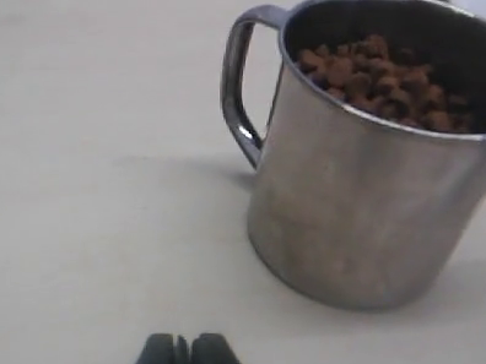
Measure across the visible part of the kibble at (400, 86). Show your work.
Physical size ≈ 6.0 cm
Edge pixels: (316, 48), (477, 122)
Size in the image = √((477 − 316)² + (122 − 48)²) = 177 px
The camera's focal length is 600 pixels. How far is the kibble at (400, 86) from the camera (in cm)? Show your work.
Depth = focal length × physical size ÷ size in the image = 600 × 6.0 ÷ 177 = 20.3 cm
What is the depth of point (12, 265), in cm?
21.7
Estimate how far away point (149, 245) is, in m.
0.23
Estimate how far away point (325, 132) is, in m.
0.18
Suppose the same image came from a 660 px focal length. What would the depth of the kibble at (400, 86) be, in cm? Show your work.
Depth = focal length × physical size ÷ size in the image = 660 × 6.0 ÷ 177 = 22.4 cm
